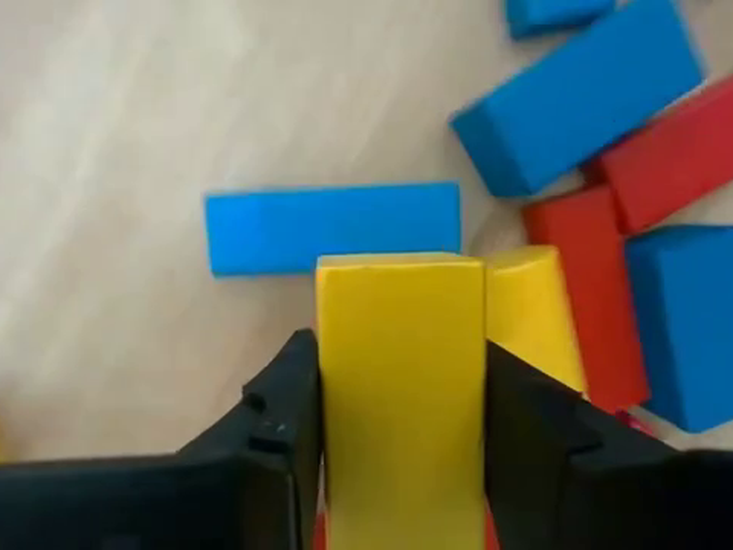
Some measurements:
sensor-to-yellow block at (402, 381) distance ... 3 inches
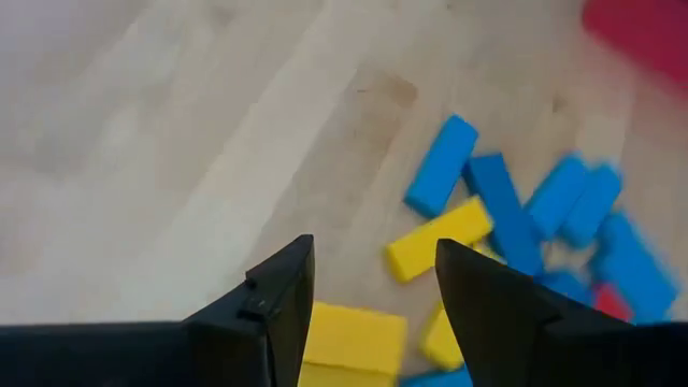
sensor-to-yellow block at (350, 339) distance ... 7 inches
